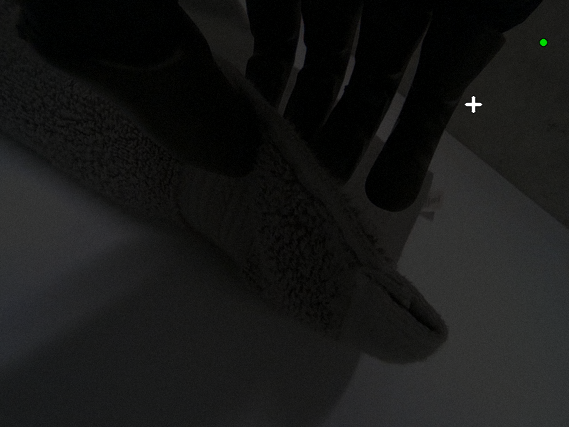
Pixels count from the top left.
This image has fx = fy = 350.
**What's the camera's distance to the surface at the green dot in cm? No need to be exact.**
54 cm from the camera.

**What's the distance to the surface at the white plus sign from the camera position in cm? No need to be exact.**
It's about 62 cm away.

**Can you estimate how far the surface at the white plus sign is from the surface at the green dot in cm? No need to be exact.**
Straight line: 13 cm.

